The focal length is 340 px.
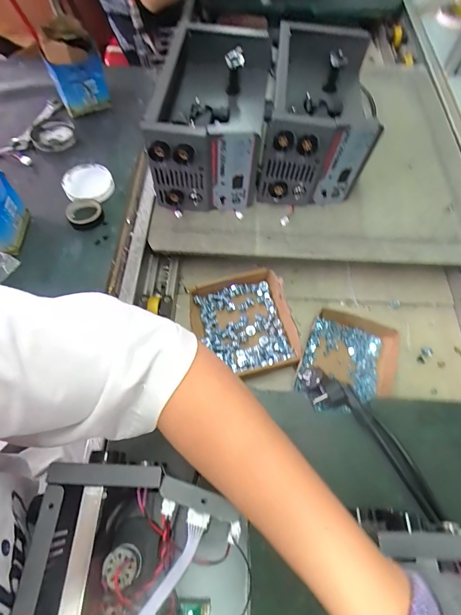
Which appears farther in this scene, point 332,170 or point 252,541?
point 332,170

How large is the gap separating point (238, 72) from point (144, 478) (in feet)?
2.140

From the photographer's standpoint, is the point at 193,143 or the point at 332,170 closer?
the point at 193,143

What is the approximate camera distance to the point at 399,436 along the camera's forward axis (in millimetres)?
424

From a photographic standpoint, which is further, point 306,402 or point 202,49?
point 202,49

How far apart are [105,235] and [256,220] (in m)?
0.261

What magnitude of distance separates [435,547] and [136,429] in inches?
9.39

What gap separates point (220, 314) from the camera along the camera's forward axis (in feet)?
1.937

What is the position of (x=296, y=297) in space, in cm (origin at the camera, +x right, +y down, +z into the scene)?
(12.0, -1.8, 61.5)

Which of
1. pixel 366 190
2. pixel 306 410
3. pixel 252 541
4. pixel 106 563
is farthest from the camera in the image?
pixel 366 190

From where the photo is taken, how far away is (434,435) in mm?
423

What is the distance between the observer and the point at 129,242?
576 mm

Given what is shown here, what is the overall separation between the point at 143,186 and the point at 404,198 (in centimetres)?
47.9

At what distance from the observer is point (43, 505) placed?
0.846ft

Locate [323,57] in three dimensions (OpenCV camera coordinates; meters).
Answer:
(0.173, -0.465, 0.631)

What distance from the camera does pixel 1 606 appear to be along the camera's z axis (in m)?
0.217

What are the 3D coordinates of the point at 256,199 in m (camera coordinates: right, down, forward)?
(0.047, -0.195, 0.615)

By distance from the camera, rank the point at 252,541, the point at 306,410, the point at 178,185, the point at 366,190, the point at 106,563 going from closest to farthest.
the point at 106,563 → the point at 252,541 → the point at 306,410 → the point at 178,185 → the point at 366,190

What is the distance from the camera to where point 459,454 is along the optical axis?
41.6 centimetres

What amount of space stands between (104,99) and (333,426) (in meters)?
0.762

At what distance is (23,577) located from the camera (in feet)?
0.776

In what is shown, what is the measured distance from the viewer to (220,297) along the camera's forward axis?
600 millimetres

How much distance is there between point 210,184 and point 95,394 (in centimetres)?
42.5
